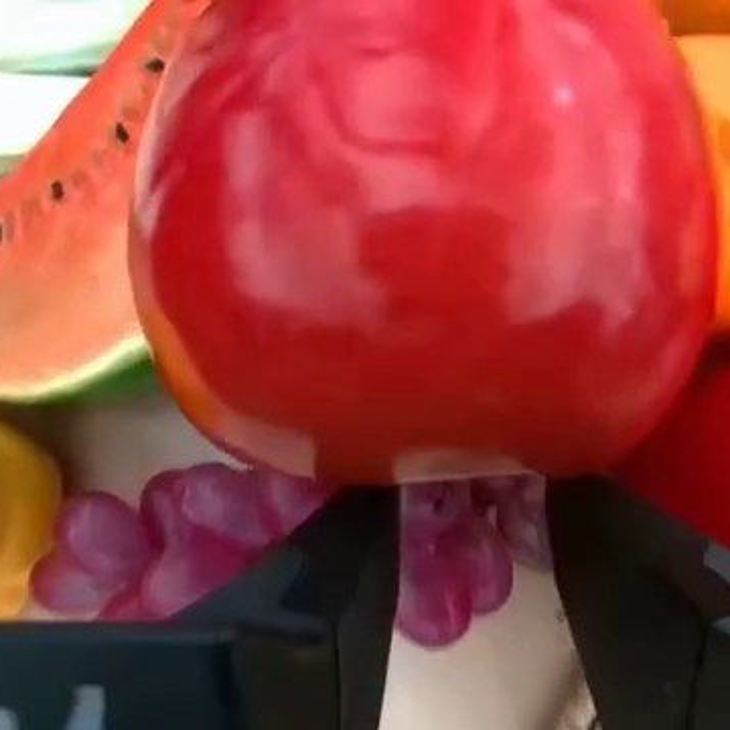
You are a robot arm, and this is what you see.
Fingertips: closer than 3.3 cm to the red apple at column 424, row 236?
no

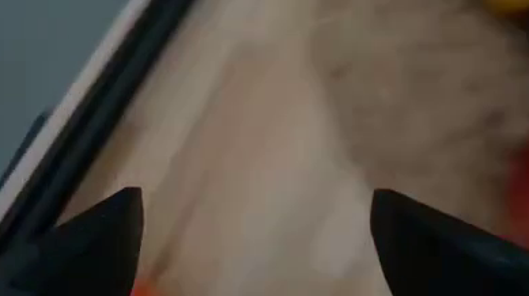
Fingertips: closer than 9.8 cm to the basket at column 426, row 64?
no

